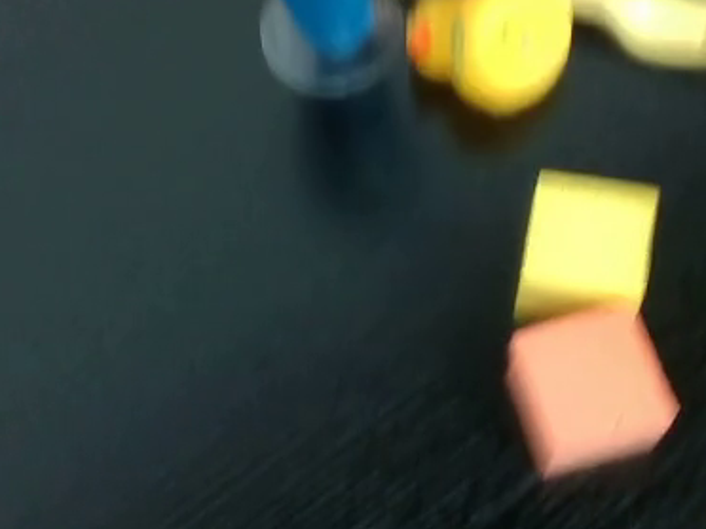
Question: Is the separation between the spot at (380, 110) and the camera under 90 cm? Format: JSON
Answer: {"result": true}

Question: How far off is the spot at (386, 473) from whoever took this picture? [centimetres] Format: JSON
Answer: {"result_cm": 34.2}

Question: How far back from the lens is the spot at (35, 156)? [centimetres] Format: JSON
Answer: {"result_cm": 39.1}

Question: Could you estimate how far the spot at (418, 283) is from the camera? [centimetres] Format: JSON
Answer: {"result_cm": 36.1}

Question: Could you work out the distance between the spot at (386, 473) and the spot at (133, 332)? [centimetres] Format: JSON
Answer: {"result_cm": 9.2}

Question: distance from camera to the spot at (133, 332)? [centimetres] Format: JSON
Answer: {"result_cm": 36.6}

